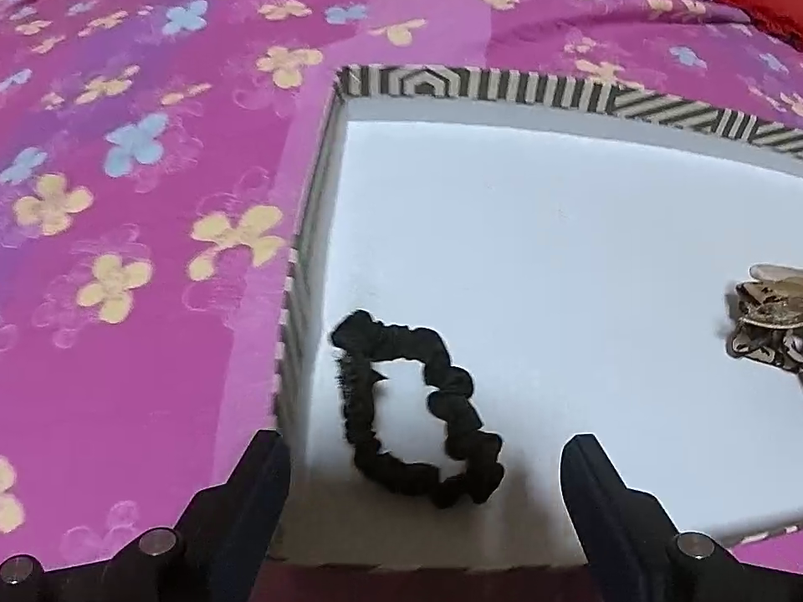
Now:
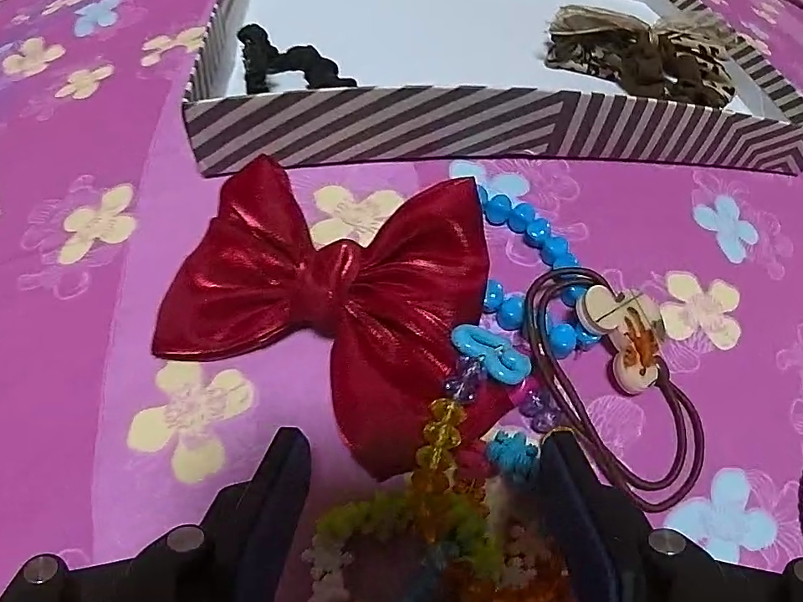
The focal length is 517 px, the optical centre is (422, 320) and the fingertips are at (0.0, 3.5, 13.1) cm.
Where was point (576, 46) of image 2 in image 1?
[771, 327]
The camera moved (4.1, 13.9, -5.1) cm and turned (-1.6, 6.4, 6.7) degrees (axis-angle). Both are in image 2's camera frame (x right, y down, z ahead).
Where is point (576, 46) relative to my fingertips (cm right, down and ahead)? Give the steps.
Match in image 1: (771, 327)
Lens distortion: too large to triangulate
Depth by eye ≈ 25.6 cm
Right of the camera ≈ 8.8 cm
Down from the camera ≈ -15.7 cm
Offset = (right, down, depth) − fingertips = (8.8, -15.7, 25.6) − (0.0, 3.5, 13.1) = (8.8, -19.2, 12.5) cm
Between the fingers? no
